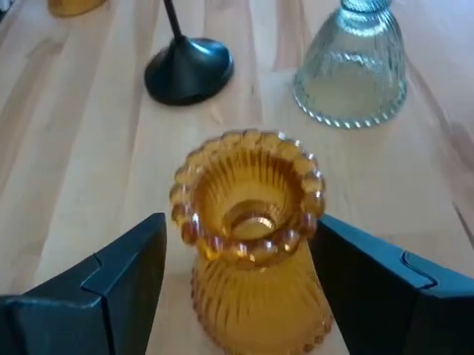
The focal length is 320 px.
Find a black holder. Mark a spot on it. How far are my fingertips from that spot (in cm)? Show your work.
Where the fingertips would meet: pixel (244, 231), depth ≈ 10.9 cm
Black holder: pixel (190, 70), depth ≈ 22.8 cm
Ahead = object depth − fingertip depth = 22.8 − 10.9 = 11.9 cm
Right of the fingertips ≈ -2.7 cm
Down from the fingertips ≈ -9.5 cm
Straight-line distance = √(ahead² + right² + down²) = √(11.9² + (-2.7)² + (-9.5)²) = 15.5 cm
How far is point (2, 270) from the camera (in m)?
0.18
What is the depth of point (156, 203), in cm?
18.8
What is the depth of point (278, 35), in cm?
25.4
